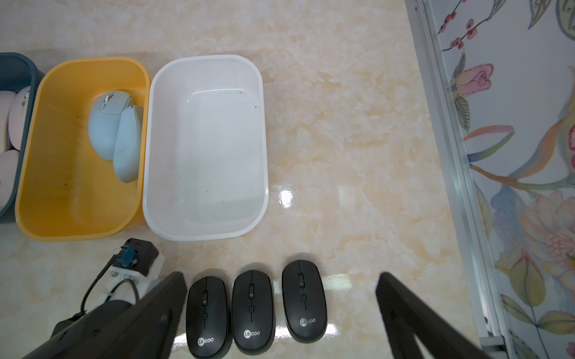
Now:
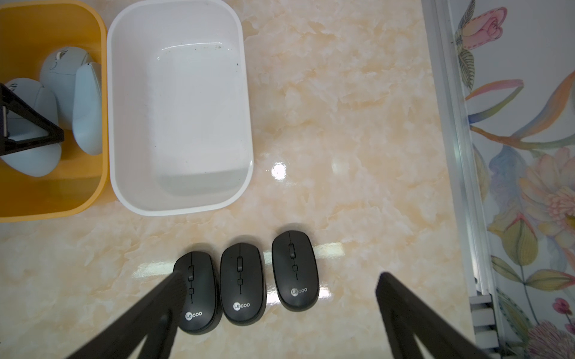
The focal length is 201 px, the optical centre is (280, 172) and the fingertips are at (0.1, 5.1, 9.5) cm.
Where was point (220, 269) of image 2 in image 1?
[233, 295]
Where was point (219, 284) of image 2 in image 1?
[231, 310]
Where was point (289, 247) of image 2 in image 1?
[298, 276]
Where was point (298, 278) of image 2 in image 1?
[307, 307]
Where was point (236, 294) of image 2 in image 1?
[246, 321]
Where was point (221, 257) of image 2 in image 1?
[234, 283]
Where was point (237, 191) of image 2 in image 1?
[252, 221]
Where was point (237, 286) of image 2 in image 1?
[248, 313]
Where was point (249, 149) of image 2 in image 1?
[265, 182]
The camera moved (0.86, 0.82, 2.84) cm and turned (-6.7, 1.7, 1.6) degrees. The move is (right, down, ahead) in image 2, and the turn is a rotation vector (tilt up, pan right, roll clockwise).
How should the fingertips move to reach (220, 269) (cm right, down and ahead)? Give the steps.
In image 1: (233, 295)
Lens distortion: small, but non-square pixels can throw off triangulation
Estimated depth ≈ 26.6 cm
Right of the camera ≈ -8.0 cm
Down from the camera ≈ 12.0 cm
Offset = (right, down, depth) − fingertips = (-8.0, 12.0, 26.6) − (0.1, 5.1, 9.5) = (-8.1, 6.9, 17.1) cm
Would the fingertips close on that exact spot? no
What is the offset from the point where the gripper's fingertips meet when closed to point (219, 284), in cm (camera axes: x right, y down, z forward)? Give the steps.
In image 1: (231, 310)
Lens distortion: small, but non-square pixels can throw off triangulation
Estimated depth ≈ 27.1 cm
Right of the camera ≈ -8.2 cm
Down from the camera ≈ 14.1 cm
Offset = (right, down, depth) − fingertips = (-8.2, 14.1, 27.1) − (0.1, 5.1, 9.5) = (-8.3, 9.0, 17.6) cm
Would the fingertips close on that exact spot? no
